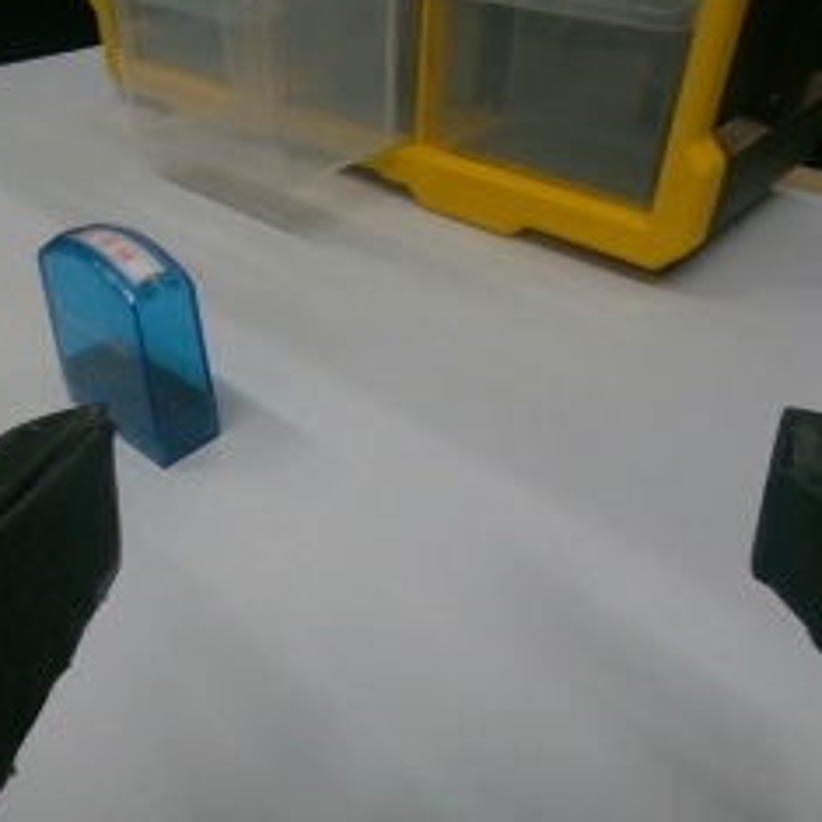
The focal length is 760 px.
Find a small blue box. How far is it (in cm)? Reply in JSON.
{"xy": [120, 288], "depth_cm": 18.9}
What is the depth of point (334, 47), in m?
0.302
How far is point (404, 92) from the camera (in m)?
0.342
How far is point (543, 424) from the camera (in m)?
0.232
